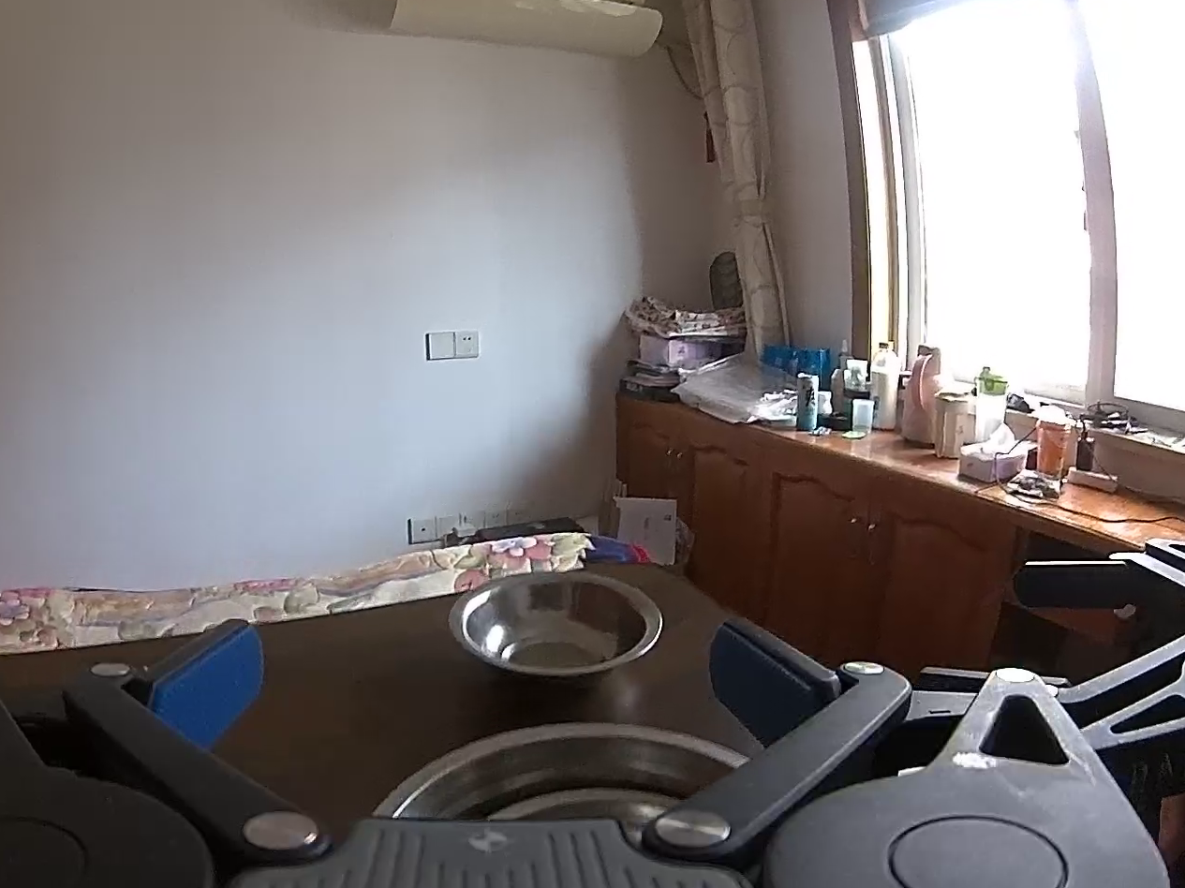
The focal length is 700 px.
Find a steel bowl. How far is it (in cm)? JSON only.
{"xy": [549, 625], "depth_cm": 45.4}
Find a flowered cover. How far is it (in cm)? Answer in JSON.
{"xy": [13, 620], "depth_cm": 108.2}
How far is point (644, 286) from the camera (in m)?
2.299
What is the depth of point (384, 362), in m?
2.087
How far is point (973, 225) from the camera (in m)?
1.456
